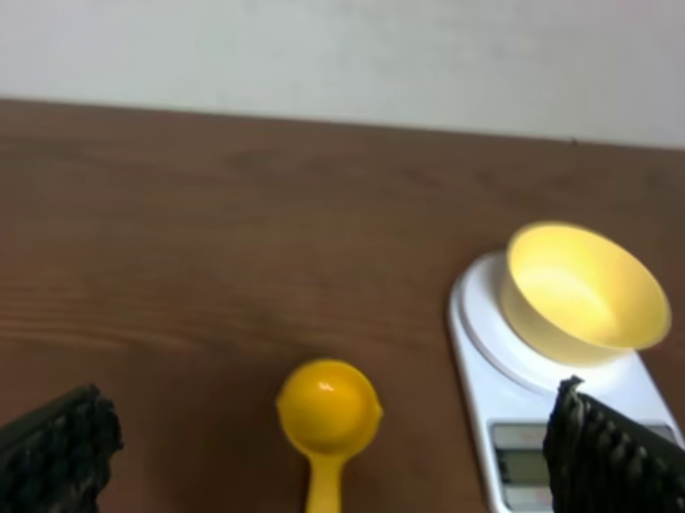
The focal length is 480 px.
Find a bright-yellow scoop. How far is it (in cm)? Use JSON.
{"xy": [329, 408], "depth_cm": 33.3}
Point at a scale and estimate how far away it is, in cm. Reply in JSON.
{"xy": [511, 377], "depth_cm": 35.4}
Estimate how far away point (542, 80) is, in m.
0.604
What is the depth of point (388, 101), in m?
0.608
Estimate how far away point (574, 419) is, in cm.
8.8
